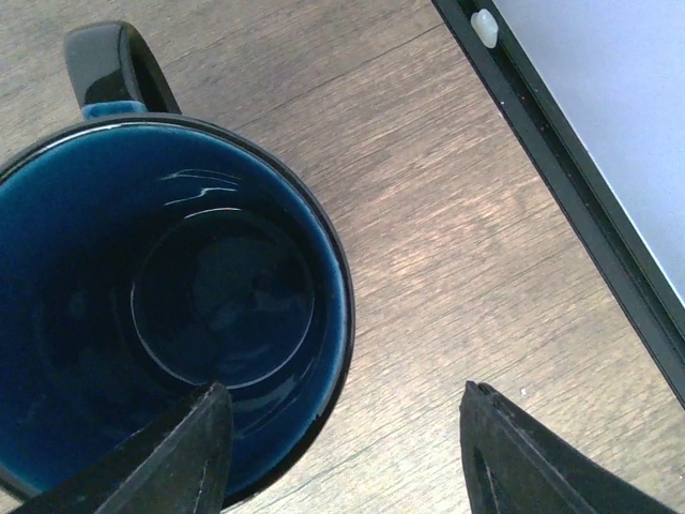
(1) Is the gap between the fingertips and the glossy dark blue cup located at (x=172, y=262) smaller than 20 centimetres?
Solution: yes
